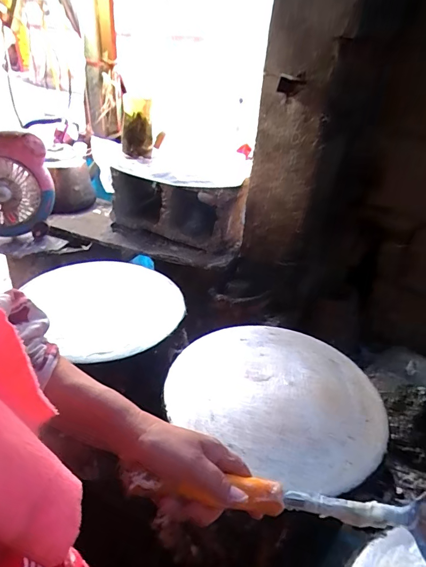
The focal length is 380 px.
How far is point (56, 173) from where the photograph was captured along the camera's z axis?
1167 millimetres

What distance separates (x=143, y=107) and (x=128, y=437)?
93.4cm

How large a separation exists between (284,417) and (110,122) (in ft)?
3.76

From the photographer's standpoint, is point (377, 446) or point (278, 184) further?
point (278, 184)

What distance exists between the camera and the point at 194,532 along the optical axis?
0.70 meters

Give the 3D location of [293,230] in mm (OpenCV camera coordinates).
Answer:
(221, -145, 1043)

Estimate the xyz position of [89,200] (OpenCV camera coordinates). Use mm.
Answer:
(-418, -282, 1300)

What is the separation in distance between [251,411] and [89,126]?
1.17m

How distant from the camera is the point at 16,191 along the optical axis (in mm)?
1030

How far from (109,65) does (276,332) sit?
104.2cm

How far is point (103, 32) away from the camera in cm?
123.6

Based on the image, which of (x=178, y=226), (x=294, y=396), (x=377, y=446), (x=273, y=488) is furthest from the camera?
(x=178, y=226)

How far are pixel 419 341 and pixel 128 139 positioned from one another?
39.43 inches

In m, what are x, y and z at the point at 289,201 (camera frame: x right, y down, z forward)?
(0.205, -0.221, 1.024)

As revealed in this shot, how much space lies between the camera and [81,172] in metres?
1.24

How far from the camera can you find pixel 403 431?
81.6 centimetres

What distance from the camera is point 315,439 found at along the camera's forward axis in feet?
1.94

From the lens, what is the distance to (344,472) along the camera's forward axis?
557 mm

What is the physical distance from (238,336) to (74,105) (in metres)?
1.10

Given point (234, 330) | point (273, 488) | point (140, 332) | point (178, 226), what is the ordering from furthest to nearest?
point (178, 226) → point (140, 332) → point (234, 330) → point (273, 488)

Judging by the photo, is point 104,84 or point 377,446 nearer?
point 377,446

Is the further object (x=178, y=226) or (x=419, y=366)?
(x=178, y=226)

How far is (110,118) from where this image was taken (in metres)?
1.31
